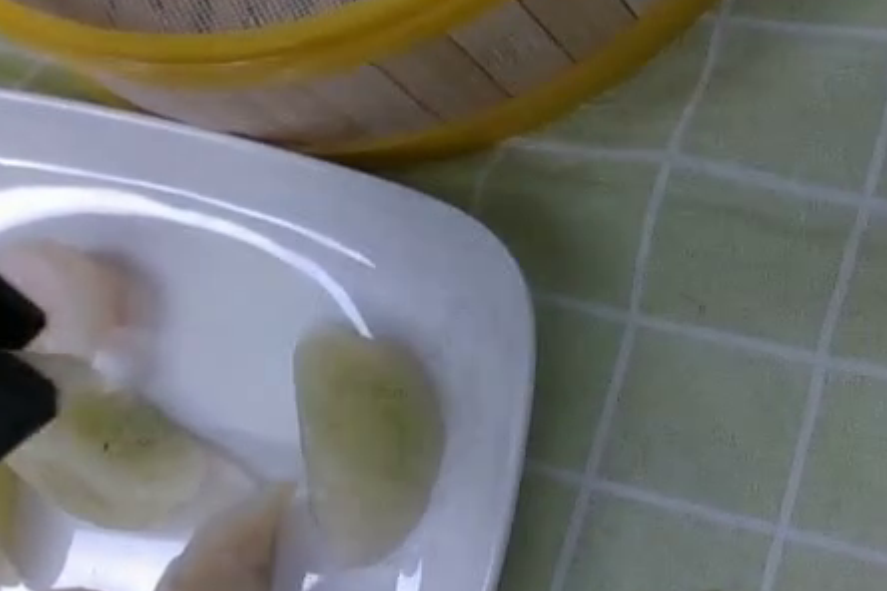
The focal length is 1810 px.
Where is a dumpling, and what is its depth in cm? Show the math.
Pixel: (356, 374)
Endpoints: (360, 336), (385, 555)
Span in pixels = √((385 - 360)² + (555 - 336)²) = 220 px
True span ≈ 5.2 cm
Distance from the camera = focal length × true span / span in pixels = 1810 × 5.2 / 220 = 42.8 cm
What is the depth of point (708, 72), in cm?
44.0
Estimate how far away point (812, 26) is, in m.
0.435
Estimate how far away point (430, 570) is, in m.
0.417
